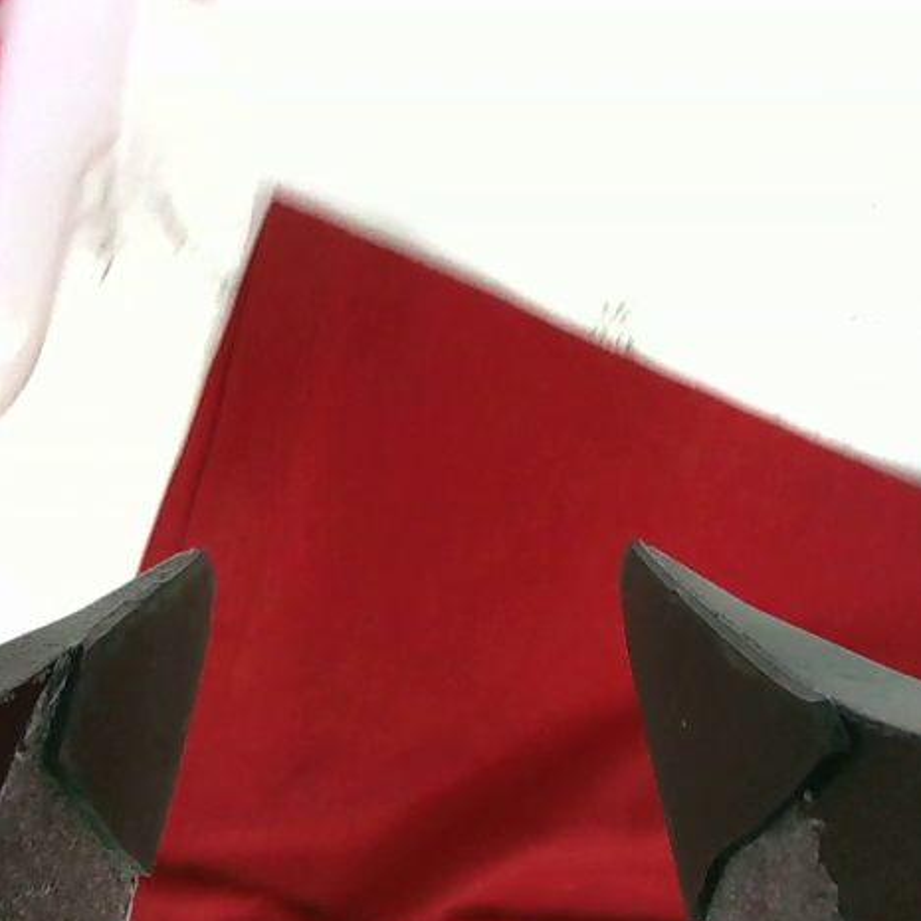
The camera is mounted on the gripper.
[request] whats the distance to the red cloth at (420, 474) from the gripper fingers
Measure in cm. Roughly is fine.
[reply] My estimate: 9 centimeters.
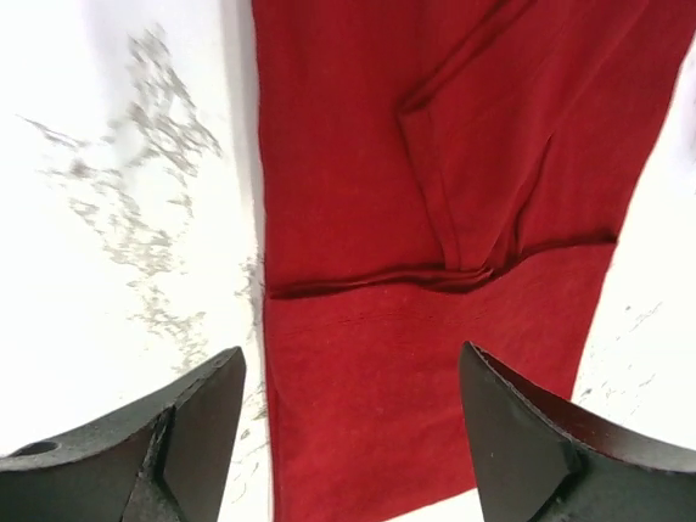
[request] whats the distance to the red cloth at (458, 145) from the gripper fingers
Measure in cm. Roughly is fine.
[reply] My estimate: 12 centimeters.
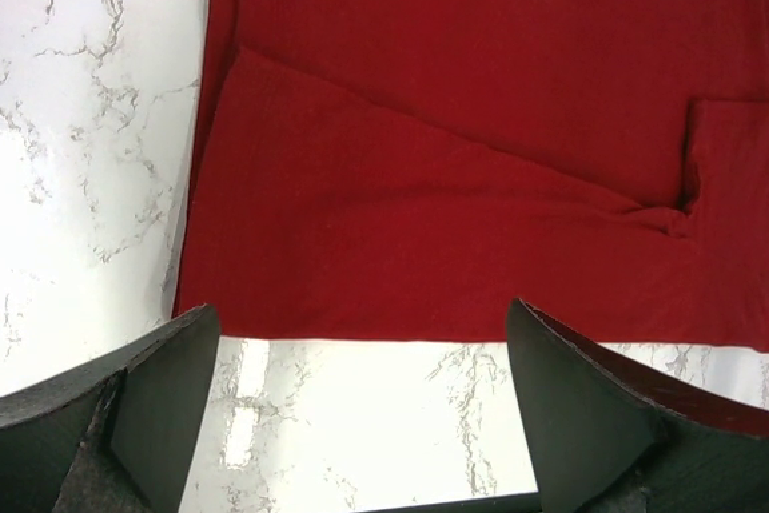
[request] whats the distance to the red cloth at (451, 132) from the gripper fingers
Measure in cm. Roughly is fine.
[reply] My estimate: 21 centimeters.
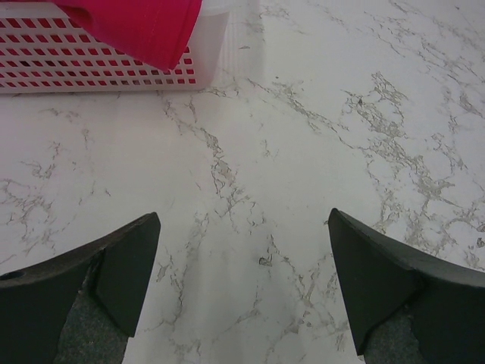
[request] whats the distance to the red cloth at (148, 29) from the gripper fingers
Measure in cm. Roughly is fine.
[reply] My estimate: 12 centimeters.
